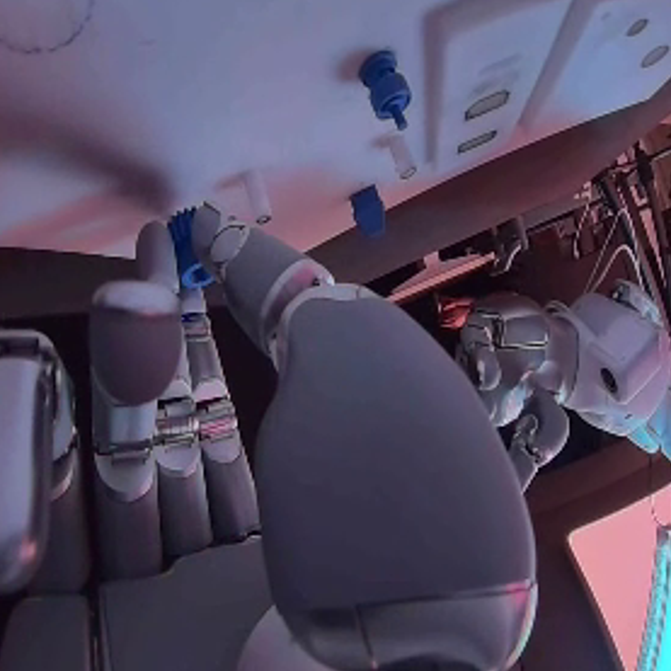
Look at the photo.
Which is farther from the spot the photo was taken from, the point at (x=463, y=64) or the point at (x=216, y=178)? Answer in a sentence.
Of the pair the point at (x=463, y=64) and the point at (x=216, y=178), the one farther out is the point at (x=216, y=178).
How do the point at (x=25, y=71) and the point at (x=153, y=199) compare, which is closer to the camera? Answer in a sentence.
Between the point at (x=25, y=71) and the point at (x=153, y=199), the one more in the foreground is the point at (x=25, y=71).
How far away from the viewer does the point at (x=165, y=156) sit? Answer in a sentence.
The depth of the point at (x=165, y=156) is 10.0 centimetres.
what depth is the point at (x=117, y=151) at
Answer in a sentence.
The depth at the point at (x=117, y=151) is 8.4 centimetres.
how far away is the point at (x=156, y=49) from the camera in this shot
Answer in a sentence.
The distance between the lens and the point at (x=156, y=49) is 6.1 centimetres.
